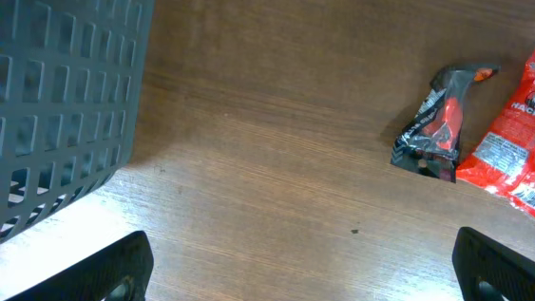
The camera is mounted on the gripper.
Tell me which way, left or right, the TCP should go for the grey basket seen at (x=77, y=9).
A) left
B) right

A

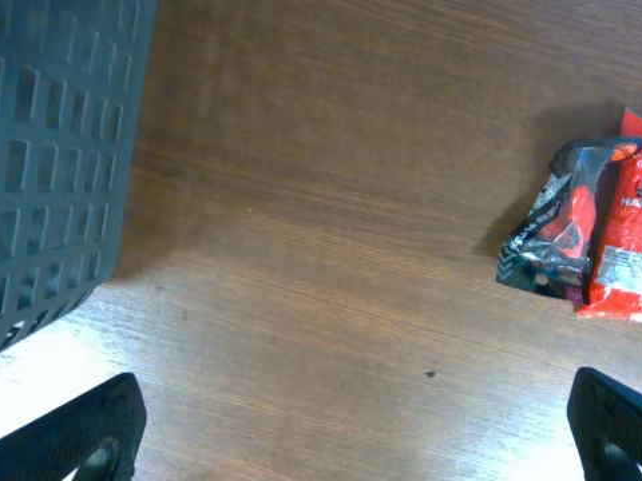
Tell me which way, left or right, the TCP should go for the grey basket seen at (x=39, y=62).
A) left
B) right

A

